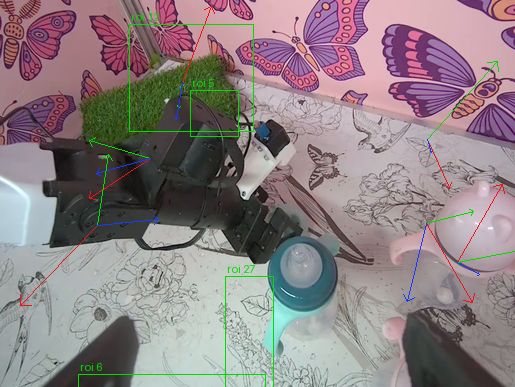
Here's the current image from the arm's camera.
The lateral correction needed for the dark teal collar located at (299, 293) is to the right.
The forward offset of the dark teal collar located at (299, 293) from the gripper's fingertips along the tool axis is 12.6 centimetres.
